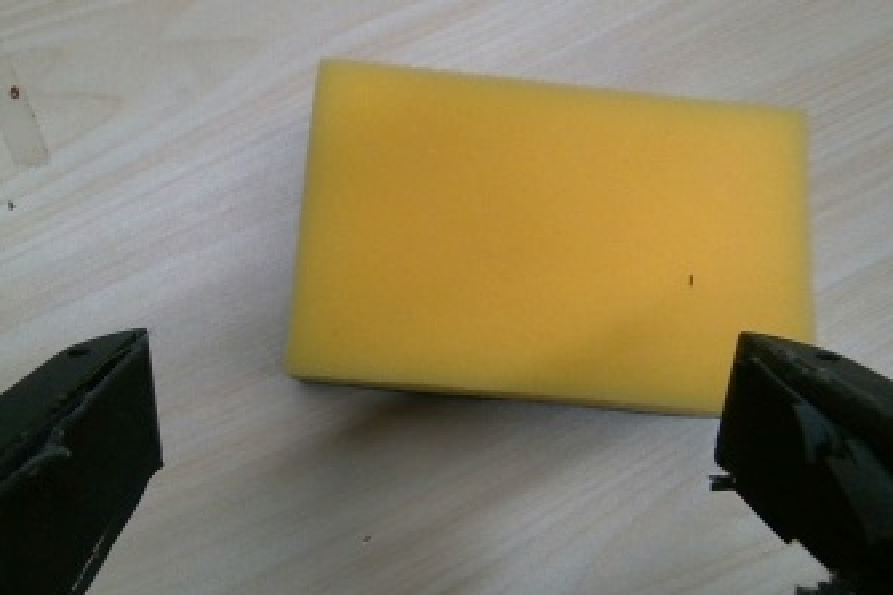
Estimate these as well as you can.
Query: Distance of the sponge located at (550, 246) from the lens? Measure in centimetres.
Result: The depth is 12.4 centimetres.
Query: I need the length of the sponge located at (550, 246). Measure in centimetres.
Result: Maybe 11.3 centimetres.
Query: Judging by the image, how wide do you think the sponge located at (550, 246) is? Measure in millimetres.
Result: Close to 70 millimetres.
